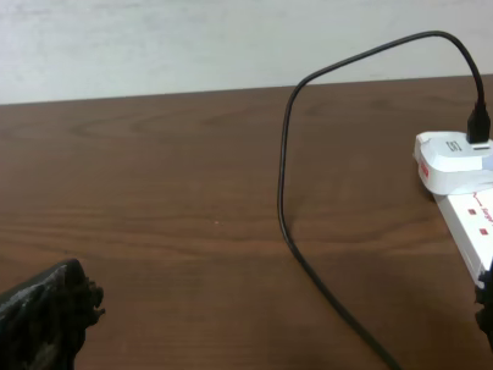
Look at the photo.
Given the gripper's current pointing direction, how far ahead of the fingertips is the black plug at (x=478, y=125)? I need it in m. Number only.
0.233

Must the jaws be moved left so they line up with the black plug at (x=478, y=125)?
no

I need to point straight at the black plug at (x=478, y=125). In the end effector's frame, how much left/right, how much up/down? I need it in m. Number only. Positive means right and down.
(0.164, 0.047)

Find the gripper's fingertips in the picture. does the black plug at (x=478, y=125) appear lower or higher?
higher

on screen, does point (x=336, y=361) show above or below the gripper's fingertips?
below

